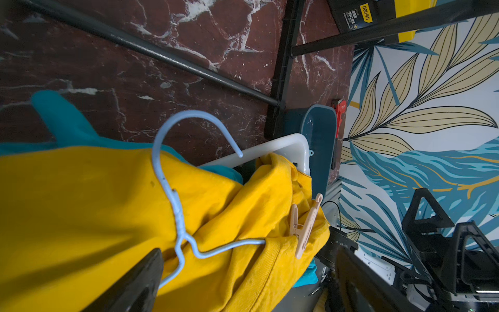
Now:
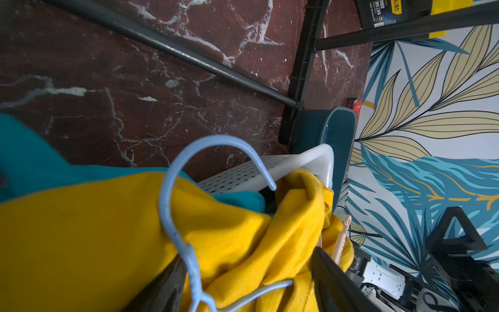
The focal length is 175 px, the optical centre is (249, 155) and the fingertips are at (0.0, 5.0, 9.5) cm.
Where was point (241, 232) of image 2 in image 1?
[217, 190]
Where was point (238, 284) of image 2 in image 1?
[215, 231]
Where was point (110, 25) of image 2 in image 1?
[115, 40]
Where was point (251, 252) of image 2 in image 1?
[226, 206]
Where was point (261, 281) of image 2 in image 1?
[237, 236]
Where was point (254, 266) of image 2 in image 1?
[227, 217]
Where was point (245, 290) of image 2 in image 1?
[222, 239]
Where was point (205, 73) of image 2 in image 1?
[194, 77]
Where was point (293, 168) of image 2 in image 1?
[266, 151]
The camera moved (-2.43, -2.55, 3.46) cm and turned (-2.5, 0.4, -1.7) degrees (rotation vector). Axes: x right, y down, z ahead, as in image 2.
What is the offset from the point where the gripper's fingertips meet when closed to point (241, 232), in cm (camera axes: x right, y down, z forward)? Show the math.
In image 1: (217, 190)
Lens distortion: small
Without the rotation = (217, 190) rotated by (2.5, -0.4, 1.7) degrees = (215, 181)
Shift in y = 181 - 232 = -51 px
Pixels from centre = 181 - 155 = 26 px
Depth = (focal length * move down - pixels from centre * move ahead) / shift = (175 * (-2.55) - 26 * 3.46) / (-51) = (-446.25 - 89.96) / (-51) = -536.21 / (-51) = 10.5 cm
Right of the camera ≈ -0.4 cm
Down from the camera ≈ 4.3 cm
From the fingertips = (right, down, depth) - fingertips = (-0.4, 4.3, 10.5) - (0.0, 5.0, 9.5) = (-0.4, -0.7, 1.0) cm
Would closing now pinch that exact spot? maybe
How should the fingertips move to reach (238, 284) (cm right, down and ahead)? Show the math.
In image 1: (215, 231)
Lens distortion: small
Without the rotation = (215, 231) rotated by (2.5, -0.4, 1.7) degrees = (212, 221)
Shift in y = 221 - 284 = -63 px
Pixels from centre = 221 - 155 = 66 px
Depth = (focal length * move down - pixels from centre * move ahead) / shift = (175 * (-2.55) - 66 * 3.46) / (-63) = (-446.25 - 228.36) / (-63) = -674.61 / (-63) = 10.7 cm
Right of the camera ≈ -0.7 cm
Down from the camera ≈ 7.4 cm
From the fingertips = (right, down, depth) - fingertips = (-0.7, 7.4, 10.7) - (0.0, 5.0, 9.5) = (-0.7, 2.4, 1.2) cm
Would closing now pinch that exact spot? no
